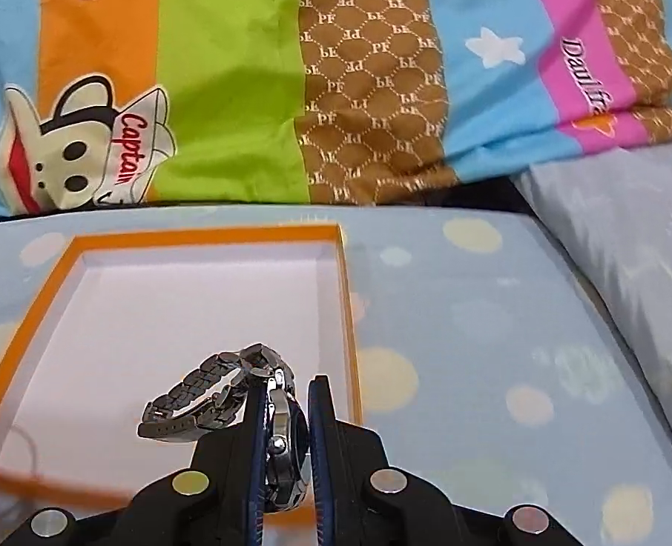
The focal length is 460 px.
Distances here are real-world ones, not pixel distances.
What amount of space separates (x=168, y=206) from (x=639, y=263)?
0.416 meters

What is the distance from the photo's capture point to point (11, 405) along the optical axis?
22.1 cm

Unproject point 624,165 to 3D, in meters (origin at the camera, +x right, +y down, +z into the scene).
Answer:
(0.304, -0.112, 0.403)

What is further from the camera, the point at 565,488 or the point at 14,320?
the point at 14,320

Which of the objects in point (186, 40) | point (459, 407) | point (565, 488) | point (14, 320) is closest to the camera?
point (565, 488)

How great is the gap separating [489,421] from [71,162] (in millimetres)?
443

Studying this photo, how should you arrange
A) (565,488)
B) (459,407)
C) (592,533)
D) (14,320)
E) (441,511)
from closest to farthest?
1. (441,511)
2. (592,533)
3. (565,488)
4. (459,407)
5. (14,320)

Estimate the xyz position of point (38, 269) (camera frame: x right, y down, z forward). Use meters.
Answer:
(-0.253, -0.004, 0.334)

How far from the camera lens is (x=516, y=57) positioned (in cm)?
41.6

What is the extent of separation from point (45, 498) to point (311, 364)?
0.170 meters

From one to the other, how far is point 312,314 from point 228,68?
0.865ft

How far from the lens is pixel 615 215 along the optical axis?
0.333 metres

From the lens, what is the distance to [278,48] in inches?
16.27

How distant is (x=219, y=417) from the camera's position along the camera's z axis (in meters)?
0.115

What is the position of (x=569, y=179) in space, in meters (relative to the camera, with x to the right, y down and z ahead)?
(0.217, -0.086, 0.381)

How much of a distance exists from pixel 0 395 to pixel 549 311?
364 millimetres

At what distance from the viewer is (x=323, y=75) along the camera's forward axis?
428 mm

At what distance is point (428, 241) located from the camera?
36.9 cm

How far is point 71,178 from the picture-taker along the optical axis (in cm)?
41.7

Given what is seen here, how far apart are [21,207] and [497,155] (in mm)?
507

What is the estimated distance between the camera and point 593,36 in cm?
45.0

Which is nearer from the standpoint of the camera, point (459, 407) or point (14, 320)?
point (459, 407)
